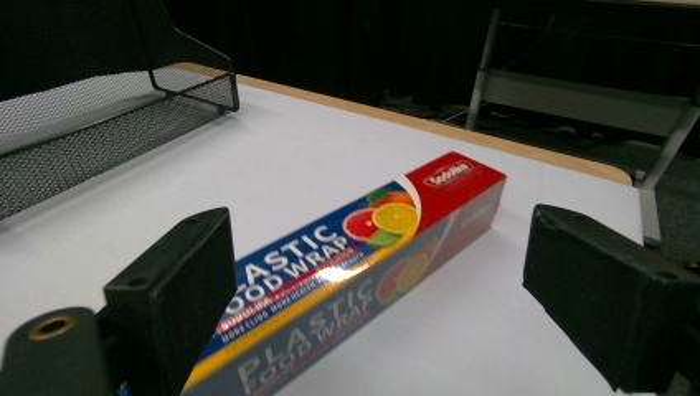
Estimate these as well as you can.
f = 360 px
Question: Estimate depth: the spot at x=184, y=198. Give it in cm.
Answer: 33.6 centimetres

Question: Which is closer: the spot at x=113, y=103, the spot at x=248, y=221?
Answer: The spot at x=248, y=221

Question: Camera-to-spot at x=210, y=365 range? Give it in cm.
Answer: 15.2 centimetres

Question: The spot at x=365, y=348: more than 52 centimetres from the lens or not? Answer yes or no.
Answer: No

